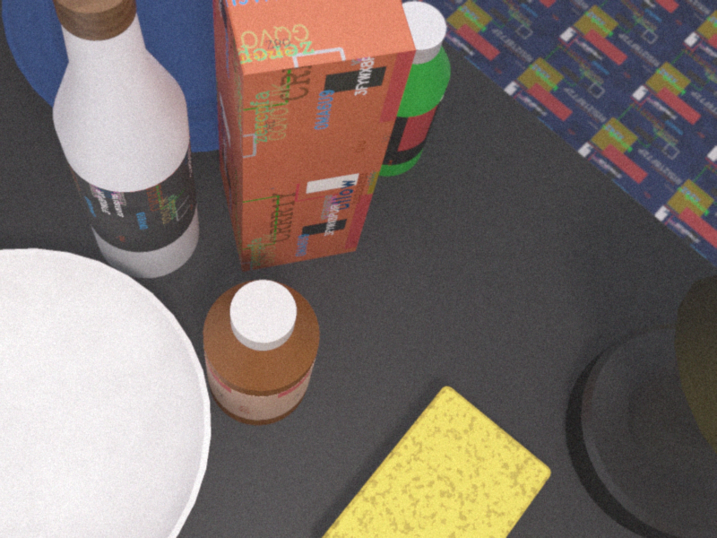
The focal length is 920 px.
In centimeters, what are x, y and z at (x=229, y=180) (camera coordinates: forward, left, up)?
(51.3, 7.2, 4.9)

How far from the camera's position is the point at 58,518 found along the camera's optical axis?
1.584 feet

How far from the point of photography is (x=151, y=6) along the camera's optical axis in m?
0.604

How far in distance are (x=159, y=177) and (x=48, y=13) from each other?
21.7 centimetres

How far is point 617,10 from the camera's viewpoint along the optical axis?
171.6cm

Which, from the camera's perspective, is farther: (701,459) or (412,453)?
(412,453)

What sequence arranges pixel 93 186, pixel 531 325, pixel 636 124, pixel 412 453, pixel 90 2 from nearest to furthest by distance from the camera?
pixel 90 2 → pixel 93 186 → pixel 412 453 → pixel 531 325 → pixel 636 124

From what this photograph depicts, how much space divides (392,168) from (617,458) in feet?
0.713

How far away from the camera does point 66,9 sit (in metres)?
0.333

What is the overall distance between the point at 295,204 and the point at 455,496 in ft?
0.578

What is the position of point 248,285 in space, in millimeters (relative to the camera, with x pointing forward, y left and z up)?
(424, 50, -8)

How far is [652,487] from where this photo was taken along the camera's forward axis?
0.495 meters

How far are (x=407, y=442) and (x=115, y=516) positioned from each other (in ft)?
0.520

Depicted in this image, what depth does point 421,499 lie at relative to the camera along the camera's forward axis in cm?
48.7

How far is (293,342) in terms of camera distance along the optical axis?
0.436 meters

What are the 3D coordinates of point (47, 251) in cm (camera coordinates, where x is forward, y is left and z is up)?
(48.9, 16.5, 0.9)

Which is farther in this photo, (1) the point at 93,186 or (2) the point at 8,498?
(2) the point at 8,498

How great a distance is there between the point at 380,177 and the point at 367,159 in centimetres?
13.6

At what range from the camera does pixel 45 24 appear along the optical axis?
1.902ft

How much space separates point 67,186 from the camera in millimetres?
556

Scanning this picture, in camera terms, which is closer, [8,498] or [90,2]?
[90,2]

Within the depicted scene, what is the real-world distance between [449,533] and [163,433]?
161mm

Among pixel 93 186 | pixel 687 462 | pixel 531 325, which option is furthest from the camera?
pixel 531 325
